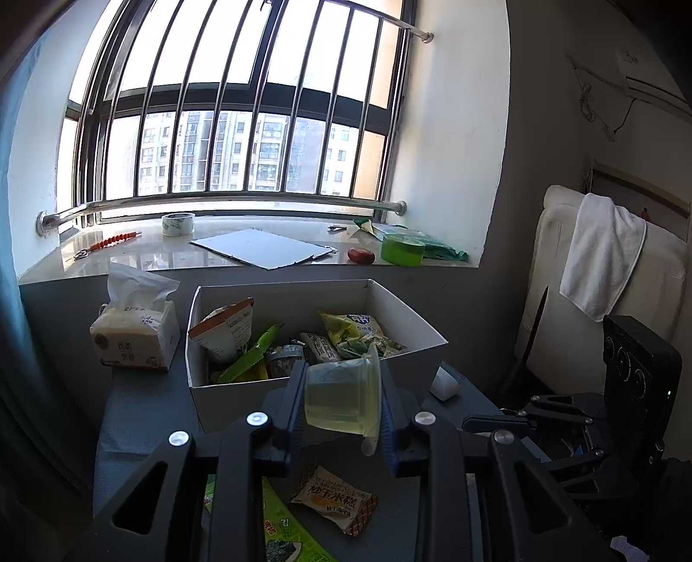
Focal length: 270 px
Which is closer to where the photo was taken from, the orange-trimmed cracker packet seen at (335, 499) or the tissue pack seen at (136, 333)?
The orange-trimmed cracker packet is the nearer one.

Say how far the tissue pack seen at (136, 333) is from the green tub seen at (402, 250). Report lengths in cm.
Close to 53.1cm.

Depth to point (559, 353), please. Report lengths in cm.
59.4cm.

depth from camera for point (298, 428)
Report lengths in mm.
Estimated at 83mm.

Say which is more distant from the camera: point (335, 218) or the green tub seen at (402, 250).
The more distant is point (335, 218).

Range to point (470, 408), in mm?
361mm from the camera.

